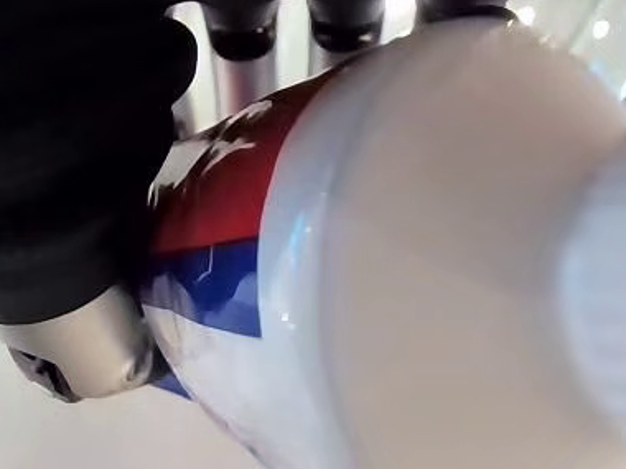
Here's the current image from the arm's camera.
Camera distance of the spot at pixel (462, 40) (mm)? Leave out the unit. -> 61
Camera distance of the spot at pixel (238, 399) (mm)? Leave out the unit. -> 72
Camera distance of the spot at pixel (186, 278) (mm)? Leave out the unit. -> 81
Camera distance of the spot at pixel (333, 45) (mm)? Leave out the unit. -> 113
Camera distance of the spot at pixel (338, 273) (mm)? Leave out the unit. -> 53
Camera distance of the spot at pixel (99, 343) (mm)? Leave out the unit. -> 100
